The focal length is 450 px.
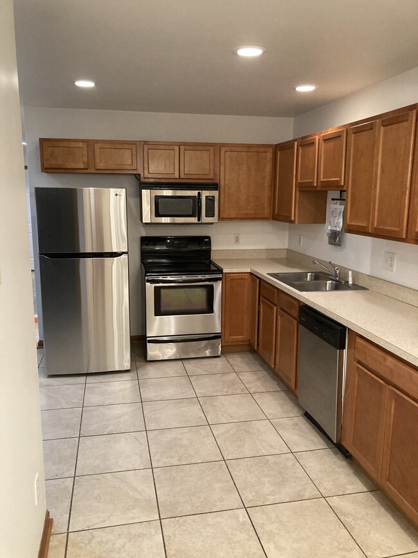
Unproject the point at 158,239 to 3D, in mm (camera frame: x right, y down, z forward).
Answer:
(-527, -410, 4723)

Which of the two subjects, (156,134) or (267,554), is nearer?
(267,554)

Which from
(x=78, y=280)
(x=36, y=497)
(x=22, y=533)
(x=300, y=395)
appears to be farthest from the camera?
(x=78, y=280)

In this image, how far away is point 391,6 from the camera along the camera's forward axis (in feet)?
6.56

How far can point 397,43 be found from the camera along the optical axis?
8.05 feet

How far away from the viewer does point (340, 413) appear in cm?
276

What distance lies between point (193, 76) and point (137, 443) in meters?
2.53

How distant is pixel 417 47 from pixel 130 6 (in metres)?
1.58

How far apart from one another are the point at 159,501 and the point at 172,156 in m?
3.07

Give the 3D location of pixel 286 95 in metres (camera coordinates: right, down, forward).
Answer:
(0.65, -1.53, 3.77)

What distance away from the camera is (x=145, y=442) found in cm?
298

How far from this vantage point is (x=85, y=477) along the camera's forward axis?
259 centimetres

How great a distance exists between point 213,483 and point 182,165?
292 cm

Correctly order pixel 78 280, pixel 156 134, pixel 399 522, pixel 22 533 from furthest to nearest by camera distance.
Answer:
1. pixel 156 134
2. pixel 78 280
3. pixel 399 522
4. pixel 22 533

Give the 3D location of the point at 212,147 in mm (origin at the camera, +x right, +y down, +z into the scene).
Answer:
(35, -1285, 4430)

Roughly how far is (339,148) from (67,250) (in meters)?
2.33

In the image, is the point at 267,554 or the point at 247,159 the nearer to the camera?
the point at 267,554

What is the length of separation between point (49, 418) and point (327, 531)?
81.3 inches

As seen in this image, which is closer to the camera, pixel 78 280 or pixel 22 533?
pixel 22 533

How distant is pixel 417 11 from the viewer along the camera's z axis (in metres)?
2.05

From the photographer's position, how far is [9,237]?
5.11 feet

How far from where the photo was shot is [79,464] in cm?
272

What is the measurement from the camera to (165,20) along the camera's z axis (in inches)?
86.0
